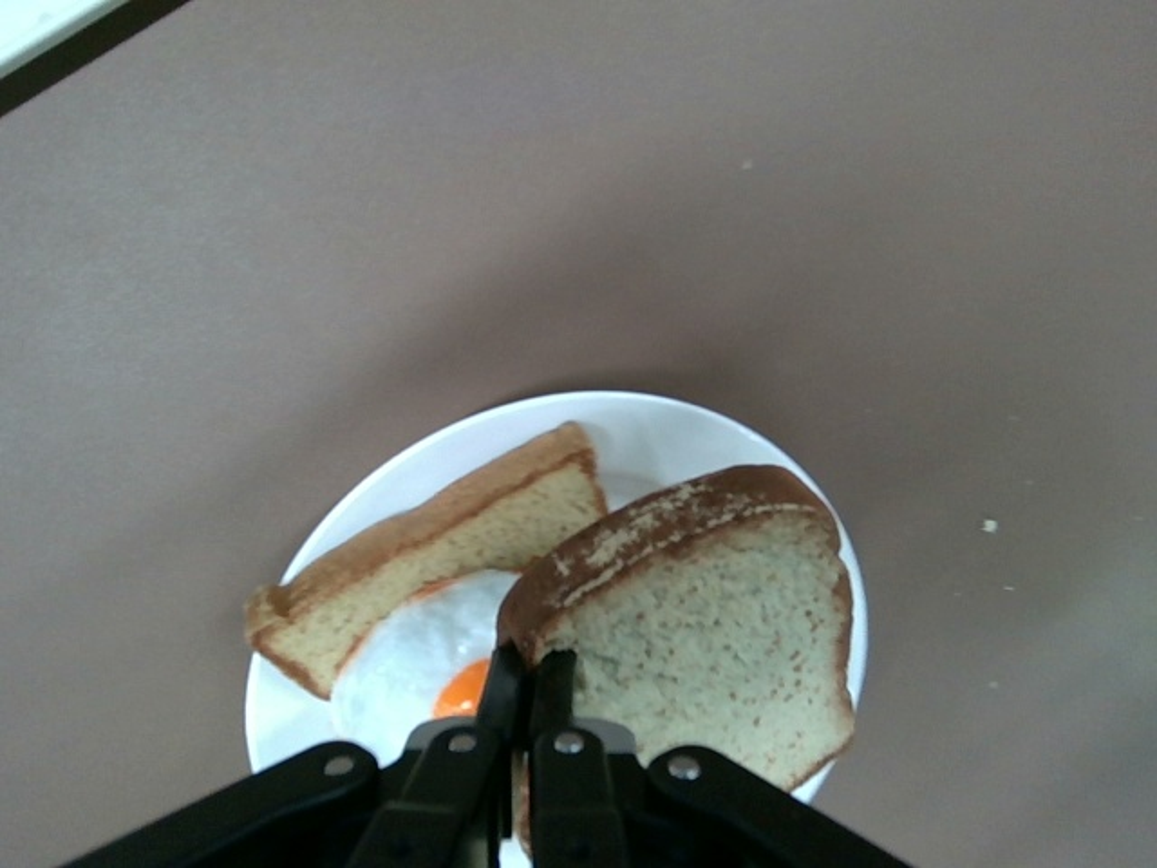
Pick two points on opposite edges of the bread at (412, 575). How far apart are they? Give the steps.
Actual size ≈ 11.1 cm
Opposite edges: (268, 657), (596, 473)
Apparent size = √((596 - 268)² + (657 - 473)²) = 376 px
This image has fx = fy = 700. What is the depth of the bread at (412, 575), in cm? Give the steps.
Distance = focal length · actual size / apparent size = 700 · 11.1 / 376 = 20.7 cm
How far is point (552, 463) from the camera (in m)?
0.22
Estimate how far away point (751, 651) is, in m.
0.17
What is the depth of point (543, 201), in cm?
24.1
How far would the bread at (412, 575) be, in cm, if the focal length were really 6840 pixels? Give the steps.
Distance = focal length · actual size / apparent size = 6840 · 11.1 / 376 = 201.9 cm
